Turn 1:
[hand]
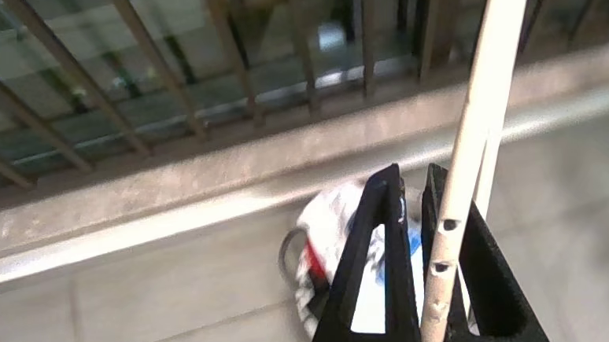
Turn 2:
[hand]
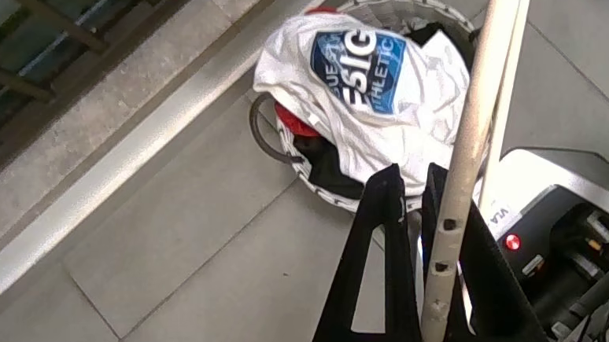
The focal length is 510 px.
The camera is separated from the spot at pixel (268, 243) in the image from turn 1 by 4.7 ft.
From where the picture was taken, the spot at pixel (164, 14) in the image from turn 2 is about 3.3 ft away.
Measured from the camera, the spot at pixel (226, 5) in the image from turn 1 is 3.0 ft away.
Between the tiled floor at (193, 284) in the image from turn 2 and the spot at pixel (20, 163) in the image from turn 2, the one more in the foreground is the spot at pixel (20, 163) in the image from turn 2.
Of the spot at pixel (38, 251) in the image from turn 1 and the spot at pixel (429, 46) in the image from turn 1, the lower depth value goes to the spot at pixel (429, 46) in the image from turn 1.
